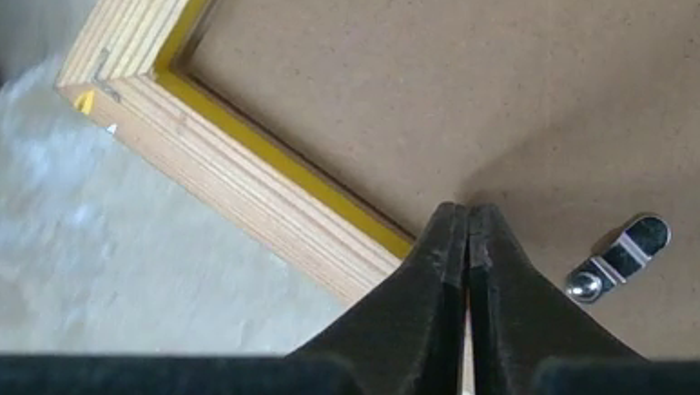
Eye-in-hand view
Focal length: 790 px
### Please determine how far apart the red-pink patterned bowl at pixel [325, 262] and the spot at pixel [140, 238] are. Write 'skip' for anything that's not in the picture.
skip

### what is distance of the small metal turn clip to the camera
Write 'skip' for anything that's not in the picture.
147 mm

